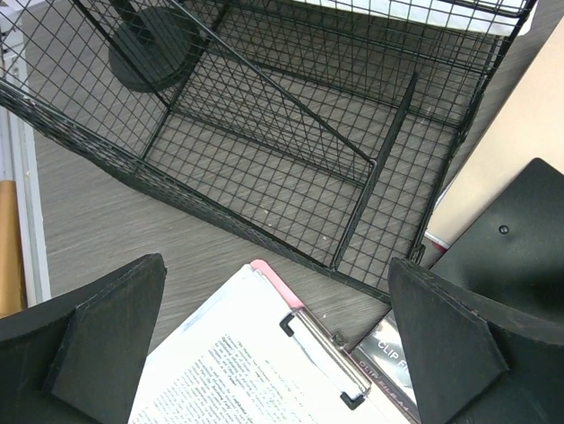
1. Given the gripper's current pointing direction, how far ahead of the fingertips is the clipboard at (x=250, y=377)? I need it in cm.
3 cm
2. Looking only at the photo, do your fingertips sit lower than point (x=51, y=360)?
no
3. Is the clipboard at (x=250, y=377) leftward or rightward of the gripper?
left
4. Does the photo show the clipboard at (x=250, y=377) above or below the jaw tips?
below
